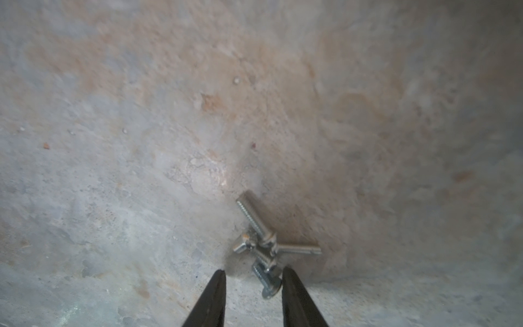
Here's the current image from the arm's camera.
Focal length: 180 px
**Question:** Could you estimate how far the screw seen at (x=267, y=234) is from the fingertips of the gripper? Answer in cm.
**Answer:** 2.6

